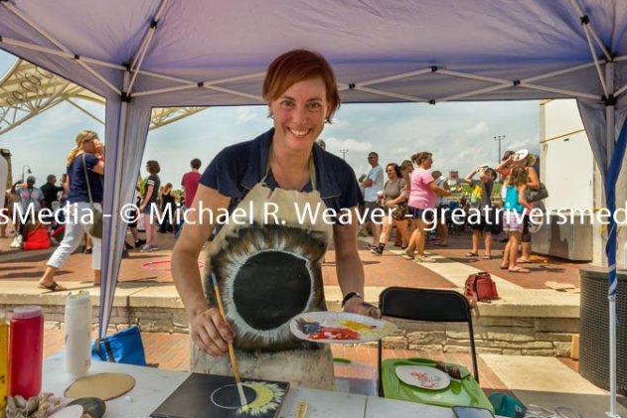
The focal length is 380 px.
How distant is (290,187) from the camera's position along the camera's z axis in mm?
1750

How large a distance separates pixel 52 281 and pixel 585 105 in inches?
218

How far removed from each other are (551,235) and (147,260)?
7831 millimetres

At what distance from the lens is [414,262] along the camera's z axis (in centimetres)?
690

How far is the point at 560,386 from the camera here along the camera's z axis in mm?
3327

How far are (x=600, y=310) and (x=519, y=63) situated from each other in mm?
2165

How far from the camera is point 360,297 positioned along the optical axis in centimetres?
173

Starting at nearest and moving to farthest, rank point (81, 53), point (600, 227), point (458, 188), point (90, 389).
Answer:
1. point (90, 389)
2. point (81, 53)
3. point (600, 227)
4. point (458, 188)

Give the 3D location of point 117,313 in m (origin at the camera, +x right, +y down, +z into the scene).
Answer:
(-2.19, 1.16, 4.12)

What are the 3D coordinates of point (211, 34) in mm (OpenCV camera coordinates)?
(-696, -1173, 2559)

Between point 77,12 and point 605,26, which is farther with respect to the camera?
point 605,26

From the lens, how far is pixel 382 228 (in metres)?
8.51

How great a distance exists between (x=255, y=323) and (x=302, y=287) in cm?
26

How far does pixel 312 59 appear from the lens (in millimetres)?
1624

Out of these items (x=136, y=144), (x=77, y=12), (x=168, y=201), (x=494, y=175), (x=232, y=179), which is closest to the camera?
(x=232, y=179)

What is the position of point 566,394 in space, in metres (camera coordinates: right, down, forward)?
(2.03, 1.50, 3.21)

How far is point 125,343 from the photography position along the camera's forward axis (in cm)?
218

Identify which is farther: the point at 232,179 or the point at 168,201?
the point at 168,201

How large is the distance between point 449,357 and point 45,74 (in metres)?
20.6

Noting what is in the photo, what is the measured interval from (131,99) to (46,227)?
8671 millimetres

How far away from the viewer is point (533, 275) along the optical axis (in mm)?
5842

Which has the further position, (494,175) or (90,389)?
(494,175)

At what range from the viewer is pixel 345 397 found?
128 cm
